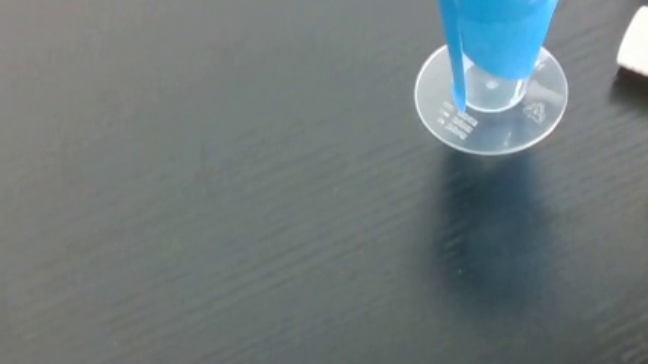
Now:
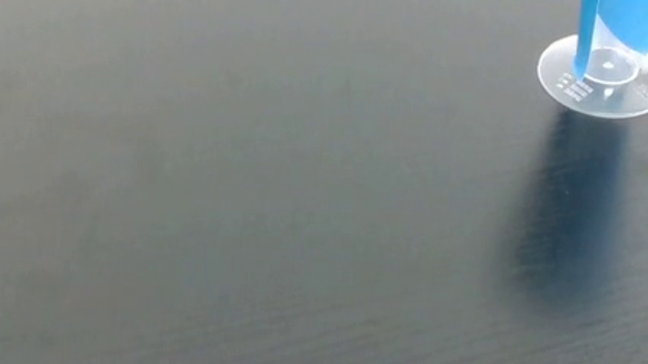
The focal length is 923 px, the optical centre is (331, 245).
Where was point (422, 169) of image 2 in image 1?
[298, 271]
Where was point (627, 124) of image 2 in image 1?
[520, 159]
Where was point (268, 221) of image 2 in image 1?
out of view
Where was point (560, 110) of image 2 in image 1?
[447, 153]
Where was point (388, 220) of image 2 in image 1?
[267, 352]
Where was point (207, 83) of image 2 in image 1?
[44, 191]
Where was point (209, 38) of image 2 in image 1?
[38, 124]
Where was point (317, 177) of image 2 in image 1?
[182, 305]
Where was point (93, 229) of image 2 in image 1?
out of view
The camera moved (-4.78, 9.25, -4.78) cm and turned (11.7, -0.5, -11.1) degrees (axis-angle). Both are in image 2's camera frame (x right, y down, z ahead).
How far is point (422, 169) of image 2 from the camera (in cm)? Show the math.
In image 1: (298, 271)
Lens distortion: small
Without the rotation = (298, 271) rotated by (-11.7, 0.5, 11.1) degrees = (282, 456)
Shift in y = 456 - 169 = 287 px
Pixels from centre = 456 - 245 = 211 px
Depth = (focal length · move down - pixels from centre · move ahead) / shift = (923 · 9.25 - 211 · (-4.78)) / 287 = (8537.75 - (-1008.58)) / 287 = 9546.33 / 287 = 33.3 cm
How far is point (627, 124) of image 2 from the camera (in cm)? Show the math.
In image 1: (520, 159)
Lens distortion: small
Without the rotation = (520, 159) rotated by (-11.7, 0.5, 11.1) degrees = (524, 386)
Shift in y = 386 - 124 = 262 px
Pixels from centre = 386 - 245 = 141 px
Depth = (focal length · move down - pixels from centre · move ahead) / shift = (923 · 9.25 - 141 · (-4.78)) / 262 = (8537.75 - (-673.98)) / 262 = 9211.73 / 262 = 35.2 cm
